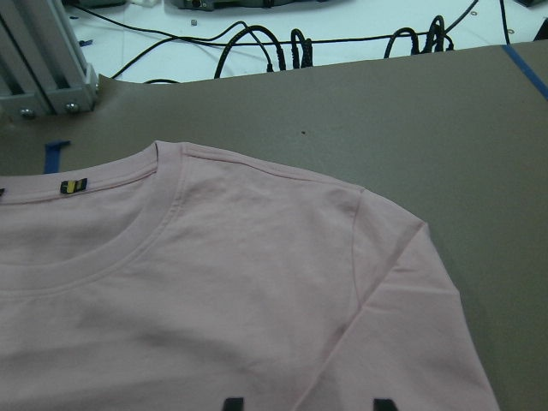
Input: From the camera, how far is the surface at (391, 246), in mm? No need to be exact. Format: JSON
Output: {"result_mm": 248}
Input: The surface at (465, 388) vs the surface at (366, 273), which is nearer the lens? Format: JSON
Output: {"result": "surface at (465, 388)"}
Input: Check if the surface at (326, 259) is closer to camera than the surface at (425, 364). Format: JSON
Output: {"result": false}
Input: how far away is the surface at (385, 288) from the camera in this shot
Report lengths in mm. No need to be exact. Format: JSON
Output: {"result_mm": 231}
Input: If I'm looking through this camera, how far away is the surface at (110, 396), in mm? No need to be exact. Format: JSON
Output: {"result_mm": 198}
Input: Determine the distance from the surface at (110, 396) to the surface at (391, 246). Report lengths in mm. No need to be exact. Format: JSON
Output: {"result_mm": 178}
